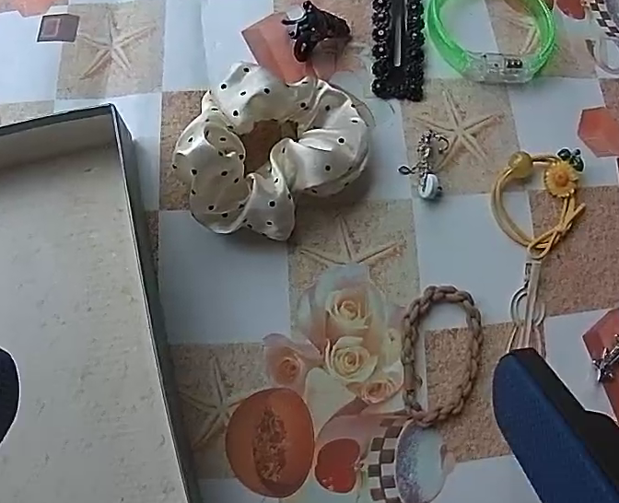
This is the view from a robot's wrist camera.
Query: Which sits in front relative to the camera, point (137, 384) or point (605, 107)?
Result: point (137, 384)
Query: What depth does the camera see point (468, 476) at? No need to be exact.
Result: 258 mm
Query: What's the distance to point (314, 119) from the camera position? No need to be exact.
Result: 272 mm
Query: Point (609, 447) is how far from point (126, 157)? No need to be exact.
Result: 234 mm
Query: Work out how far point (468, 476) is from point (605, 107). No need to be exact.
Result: 220 mm
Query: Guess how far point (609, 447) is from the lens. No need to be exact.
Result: 79 mm
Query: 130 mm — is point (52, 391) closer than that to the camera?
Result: nope
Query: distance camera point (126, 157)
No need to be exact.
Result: 255 mm
